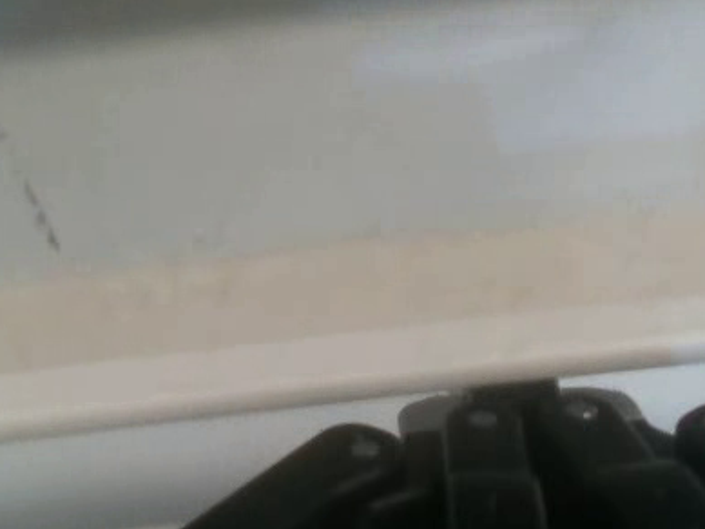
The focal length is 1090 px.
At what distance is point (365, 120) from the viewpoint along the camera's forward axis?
1.198ft

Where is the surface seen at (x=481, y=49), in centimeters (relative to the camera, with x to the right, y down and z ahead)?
(4.4, -7.3, 37.2)

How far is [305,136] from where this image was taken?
14.33 inches

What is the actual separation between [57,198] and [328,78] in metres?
0.100

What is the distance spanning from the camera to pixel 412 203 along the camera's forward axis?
35.7cm

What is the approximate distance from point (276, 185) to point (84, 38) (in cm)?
8.7

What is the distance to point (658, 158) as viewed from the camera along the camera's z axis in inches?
14.21

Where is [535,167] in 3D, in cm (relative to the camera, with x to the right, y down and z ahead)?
(6.0, -3.2, 36.0)

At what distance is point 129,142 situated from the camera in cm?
36.4

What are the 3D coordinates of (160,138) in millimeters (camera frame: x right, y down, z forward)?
(-65, -42, 365)

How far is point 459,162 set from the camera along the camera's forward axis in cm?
36.1

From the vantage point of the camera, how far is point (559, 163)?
1.183 feet

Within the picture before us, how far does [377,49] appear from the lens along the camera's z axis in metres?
0.372

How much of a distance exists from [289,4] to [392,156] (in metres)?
0.067

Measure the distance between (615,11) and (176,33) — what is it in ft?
0.493

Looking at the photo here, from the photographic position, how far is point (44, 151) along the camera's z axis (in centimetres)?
36.4

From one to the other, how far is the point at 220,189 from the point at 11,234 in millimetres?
70
